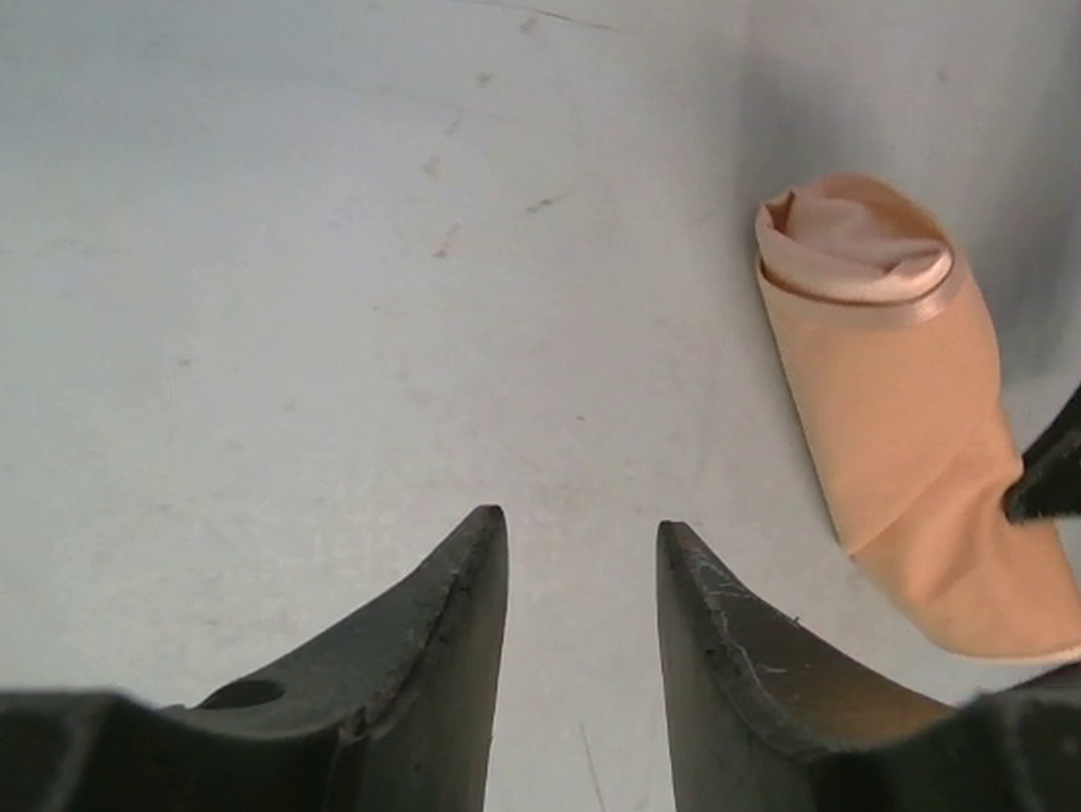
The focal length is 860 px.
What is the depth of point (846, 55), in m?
0.294
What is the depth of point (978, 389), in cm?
30.7
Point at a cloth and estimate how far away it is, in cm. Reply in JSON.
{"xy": [872, 299], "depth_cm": 27.7}
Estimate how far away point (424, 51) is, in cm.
21.7
